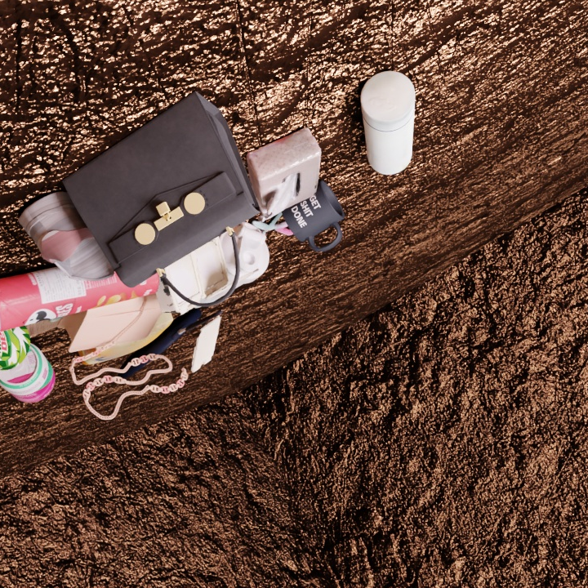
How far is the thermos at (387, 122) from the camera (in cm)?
101.4
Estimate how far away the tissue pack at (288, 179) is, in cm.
104.4
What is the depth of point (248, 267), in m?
1.228
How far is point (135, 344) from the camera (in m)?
1.291
